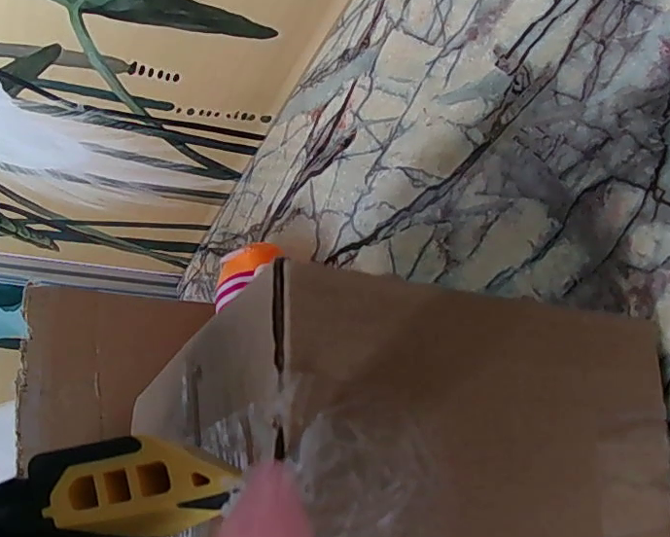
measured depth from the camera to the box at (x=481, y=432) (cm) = 19.2
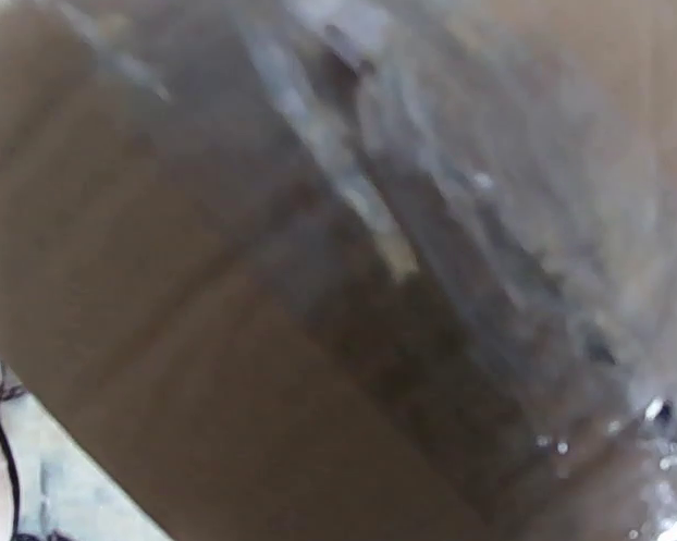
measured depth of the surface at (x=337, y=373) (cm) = 9.9
